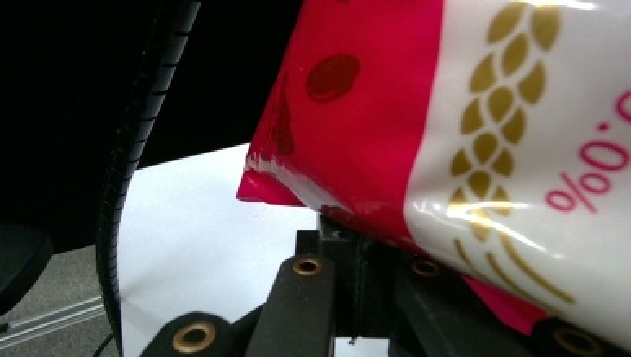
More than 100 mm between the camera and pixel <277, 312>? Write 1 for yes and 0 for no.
0
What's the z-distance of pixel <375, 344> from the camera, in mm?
202
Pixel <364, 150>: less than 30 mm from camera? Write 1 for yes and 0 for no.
0
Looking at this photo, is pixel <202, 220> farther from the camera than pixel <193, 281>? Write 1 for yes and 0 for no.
1
